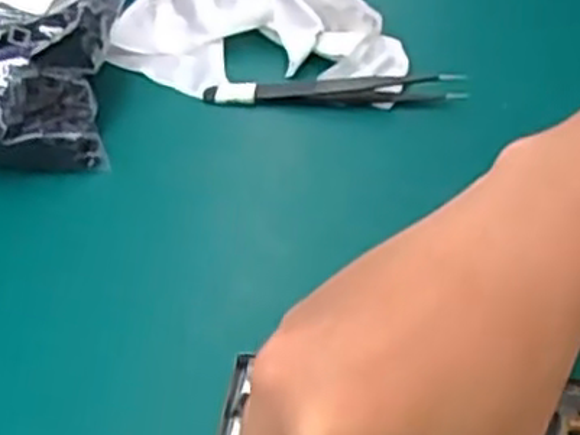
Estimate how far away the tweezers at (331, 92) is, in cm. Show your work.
Opposite edges: (203, 92), (461, 90)
True span across the line of sight ~ 12.6 cm
Span in the image = sqrt((461 - 203)**2 + (92 - 90)**2) = 258 px
Focal length ~ 920 px
Depth = focal length * true span / span in the image = 920 * 12.6 / 258 = 44.9 cm
